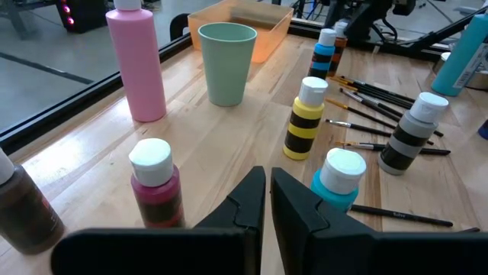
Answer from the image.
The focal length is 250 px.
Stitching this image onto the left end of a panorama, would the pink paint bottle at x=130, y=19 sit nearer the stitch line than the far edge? no
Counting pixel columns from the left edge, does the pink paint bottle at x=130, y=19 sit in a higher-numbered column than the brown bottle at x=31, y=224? yes
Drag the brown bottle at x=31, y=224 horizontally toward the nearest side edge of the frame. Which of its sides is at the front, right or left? left
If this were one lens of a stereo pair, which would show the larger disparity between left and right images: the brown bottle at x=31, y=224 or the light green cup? the brown bottle
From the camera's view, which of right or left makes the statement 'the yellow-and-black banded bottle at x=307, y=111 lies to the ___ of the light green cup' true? right
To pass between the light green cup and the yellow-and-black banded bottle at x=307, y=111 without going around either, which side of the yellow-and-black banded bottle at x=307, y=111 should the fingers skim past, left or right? left
